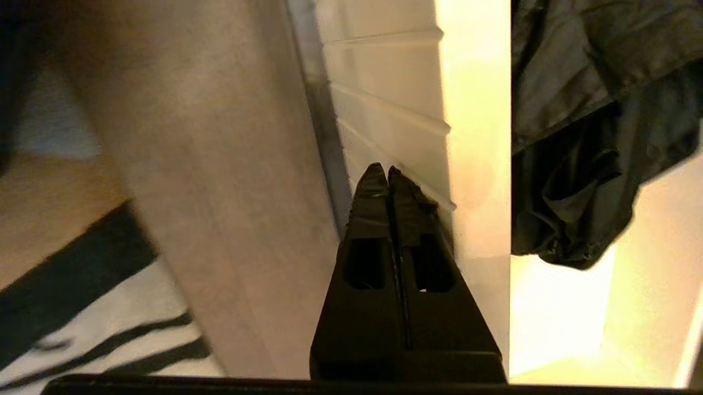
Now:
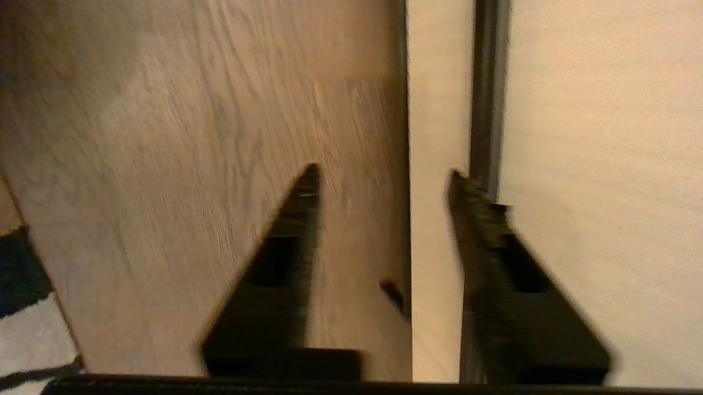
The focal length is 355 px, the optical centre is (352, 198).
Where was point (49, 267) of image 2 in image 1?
[153, 234]
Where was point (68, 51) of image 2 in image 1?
[142, 29]
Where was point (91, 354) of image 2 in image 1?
[197, 305]
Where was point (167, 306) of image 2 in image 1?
[255, 261]
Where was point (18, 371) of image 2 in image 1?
[141, 324]
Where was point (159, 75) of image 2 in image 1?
[225, 42]
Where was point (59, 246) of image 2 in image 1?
[159, 214]
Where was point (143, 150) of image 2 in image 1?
[219, 118]
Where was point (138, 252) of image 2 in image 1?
[224, 214]
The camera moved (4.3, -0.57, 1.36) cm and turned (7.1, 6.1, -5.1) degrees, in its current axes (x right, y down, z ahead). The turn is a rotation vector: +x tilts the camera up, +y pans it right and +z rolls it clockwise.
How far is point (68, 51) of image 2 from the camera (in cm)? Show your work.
Match in image 1: (142, 29)
Lens distortion: small
With the camera's turn undone = (142, 29) rotated by (-7.1, -6.1, 5.1) degrees = (116, 51)
Disparity in x = 116 − 68 = 48 px
Pixels from centre = 116 − 352 = -236 px
Depth = (focal length × move right − pixels from centre × move ahead) / disparity = (355 × 4.3 − (-236) × 1.36) / 48 = (1526.5 − (-320.96)) / 48 = 1847.46 / 48 = 38.5 cm
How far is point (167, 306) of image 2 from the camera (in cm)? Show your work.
Match in image 1: (255, 261)
Lens distortion: small
With the camera's turn undone = (255, 261) rotated by (-7.1, -6.1, 5.1) degrees = (202, 300)
Disparity in x = 202 − 167 = 35 px
Pixels from centre = 202 − 352 = -150 px
Depth = (focal length × move right − pixels from centre × move ahead) / disparity = (355 × 4.3 − (-150) × 1.36) / 35 = (1526.5 − (-204)) / 35 = 1730.5 / 35 = 49.4 cm
